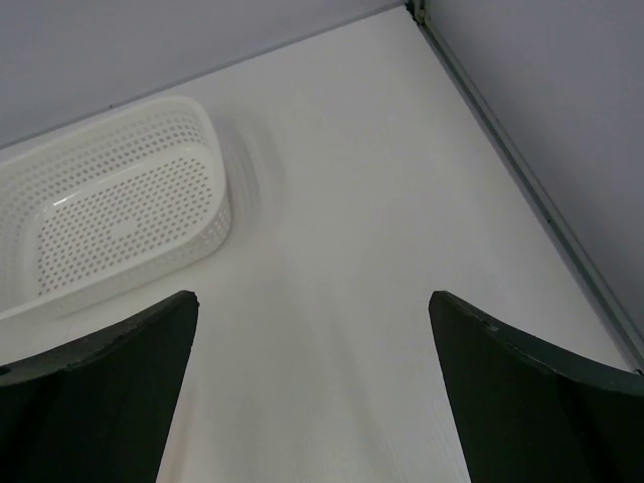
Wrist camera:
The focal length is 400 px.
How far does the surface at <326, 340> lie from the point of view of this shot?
~16.9 inches

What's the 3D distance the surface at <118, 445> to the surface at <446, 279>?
~15.3 inches

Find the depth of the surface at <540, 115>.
~17.6 inches

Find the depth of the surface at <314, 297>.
~17.8 inches

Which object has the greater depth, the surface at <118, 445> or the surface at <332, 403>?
the surface at <332, 403>

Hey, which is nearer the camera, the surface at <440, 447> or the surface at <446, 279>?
the surface at <440, 447>

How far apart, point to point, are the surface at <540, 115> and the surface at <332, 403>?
~15.5 inches

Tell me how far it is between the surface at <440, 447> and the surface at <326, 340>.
~5.9 inches

